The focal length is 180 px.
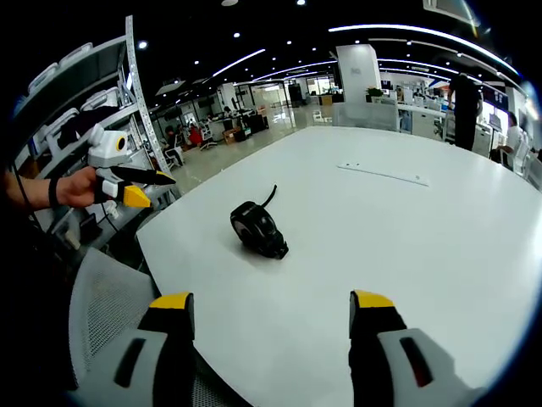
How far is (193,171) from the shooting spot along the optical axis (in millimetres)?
3134

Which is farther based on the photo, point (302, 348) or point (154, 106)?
point (154, 106)

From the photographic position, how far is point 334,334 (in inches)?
6.89

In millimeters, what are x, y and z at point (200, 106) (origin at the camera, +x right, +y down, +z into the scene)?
(-2508, -3498, 4997)

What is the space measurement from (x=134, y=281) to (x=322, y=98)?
6.139 meters

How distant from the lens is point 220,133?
4609 millimetres

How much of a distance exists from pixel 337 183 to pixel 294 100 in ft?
18.869

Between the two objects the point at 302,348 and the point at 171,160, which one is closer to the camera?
the point at 302,348

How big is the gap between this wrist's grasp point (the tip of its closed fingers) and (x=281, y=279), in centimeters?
14.7

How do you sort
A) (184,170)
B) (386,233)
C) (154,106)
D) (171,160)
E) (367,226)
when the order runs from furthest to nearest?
1. (154,106)
2. (171,160)
3. (184,170)
4. (367,226)
5. (386,233)

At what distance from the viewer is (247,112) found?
4.555 m

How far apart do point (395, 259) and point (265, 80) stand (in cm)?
629.8

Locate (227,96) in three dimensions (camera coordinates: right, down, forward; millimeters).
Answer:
(-1526, -3699, 4883)

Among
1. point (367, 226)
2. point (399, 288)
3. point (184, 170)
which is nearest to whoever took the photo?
point (399, 288)

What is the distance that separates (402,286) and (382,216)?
160 mm

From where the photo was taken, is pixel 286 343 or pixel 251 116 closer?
pixel 286 343

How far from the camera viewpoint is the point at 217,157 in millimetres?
3503

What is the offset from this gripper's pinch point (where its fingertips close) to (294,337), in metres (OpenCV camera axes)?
(0.022, 0.101, 0.060)

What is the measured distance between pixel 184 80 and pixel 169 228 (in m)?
5.495

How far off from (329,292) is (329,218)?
0.165 m

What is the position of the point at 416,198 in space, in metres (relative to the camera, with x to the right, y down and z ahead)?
(0.341, -0.025, 0.329)

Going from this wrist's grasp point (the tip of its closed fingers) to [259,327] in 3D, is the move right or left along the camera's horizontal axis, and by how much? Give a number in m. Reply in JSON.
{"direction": "left", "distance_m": 0.024}

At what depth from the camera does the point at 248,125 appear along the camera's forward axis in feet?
14.709

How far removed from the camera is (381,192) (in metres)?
0.379

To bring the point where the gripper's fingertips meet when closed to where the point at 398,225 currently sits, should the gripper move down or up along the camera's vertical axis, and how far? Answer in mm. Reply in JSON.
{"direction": "up", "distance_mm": 29}

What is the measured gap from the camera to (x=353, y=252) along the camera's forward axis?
273 mm

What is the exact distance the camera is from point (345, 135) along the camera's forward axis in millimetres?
811
